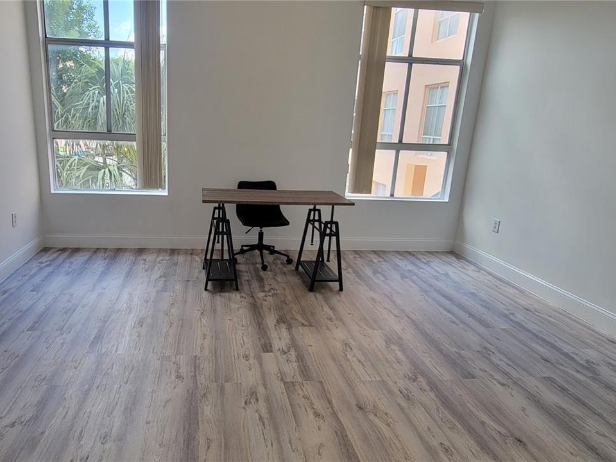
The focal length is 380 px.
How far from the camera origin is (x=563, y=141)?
11.4ft

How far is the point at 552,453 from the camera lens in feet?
5.96

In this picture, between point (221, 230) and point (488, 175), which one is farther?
point (488, 175)

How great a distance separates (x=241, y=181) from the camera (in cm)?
383

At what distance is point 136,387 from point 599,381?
8.22ft

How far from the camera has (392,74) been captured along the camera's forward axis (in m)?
4.20

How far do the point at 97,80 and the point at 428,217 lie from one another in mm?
3841

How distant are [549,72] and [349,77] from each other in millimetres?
1624

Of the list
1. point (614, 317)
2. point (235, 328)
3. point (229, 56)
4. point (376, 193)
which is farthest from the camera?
point (376, 193)

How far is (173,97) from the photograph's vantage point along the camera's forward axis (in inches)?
139

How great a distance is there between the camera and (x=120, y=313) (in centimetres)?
243

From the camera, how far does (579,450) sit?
6.12 feet

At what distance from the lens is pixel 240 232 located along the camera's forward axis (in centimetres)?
415

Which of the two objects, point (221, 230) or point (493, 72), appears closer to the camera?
point (221, 230)

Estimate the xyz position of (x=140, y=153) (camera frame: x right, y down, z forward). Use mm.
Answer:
(-1737, -801, 3595)

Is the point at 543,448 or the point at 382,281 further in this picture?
the point at 382,281

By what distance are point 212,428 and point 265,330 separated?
94 cm

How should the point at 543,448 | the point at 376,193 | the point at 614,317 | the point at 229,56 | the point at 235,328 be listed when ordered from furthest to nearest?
the point at 376,193 → the point at 229,56 → the point at 614,317 → the point at 235,328 → the point at 543,448

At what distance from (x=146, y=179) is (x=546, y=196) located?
361cm

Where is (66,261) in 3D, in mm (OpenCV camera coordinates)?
(-2325, 293, 3227)

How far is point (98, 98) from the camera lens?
11.3 feet

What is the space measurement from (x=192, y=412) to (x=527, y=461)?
1.40 meters

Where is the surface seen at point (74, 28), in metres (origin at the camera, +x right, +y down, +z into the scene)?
(-2.26, -1.96, 3.26)
